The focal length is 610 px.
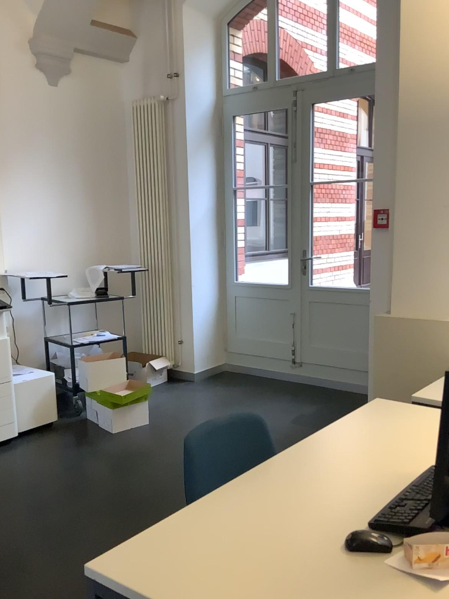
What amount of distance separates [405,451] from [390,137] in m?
2.76

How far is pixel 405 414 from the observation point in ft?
7.82

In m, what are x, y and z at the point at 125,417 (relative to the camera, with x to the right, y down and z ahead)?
(-0.72, 0.86, 4.42)

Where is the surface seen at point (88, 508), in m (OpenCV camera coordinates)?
(-0.72, 1.11, 3.22)

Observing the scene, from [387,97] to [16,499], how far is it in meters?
3.50

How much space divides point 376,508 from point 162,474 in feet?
7.35

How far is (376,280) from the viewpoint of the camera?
4.35m

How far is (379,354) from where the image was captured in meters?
3.48

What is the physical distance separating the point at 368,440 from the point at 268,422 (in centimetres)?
257

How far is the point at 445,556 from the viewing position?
1.36m

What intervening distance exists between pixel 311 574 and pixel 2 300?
3333 mm

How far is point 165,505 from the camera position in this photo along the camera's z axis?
10.7 ft

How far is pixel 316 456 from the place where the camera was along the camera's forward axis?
2006mm

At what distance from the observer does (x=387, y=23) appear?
14.0ft

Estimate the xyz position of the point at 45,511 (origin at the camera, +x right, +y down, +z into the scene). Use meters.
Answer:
(-0.94, 1.12, 3.19)

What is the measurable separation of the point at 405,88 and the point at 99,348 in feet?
9.45

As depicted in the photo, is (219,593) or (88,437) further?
(88,437)

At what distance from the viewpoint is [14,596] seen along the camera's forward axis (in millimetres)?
2455

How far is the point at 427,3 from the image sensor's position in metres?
3.15
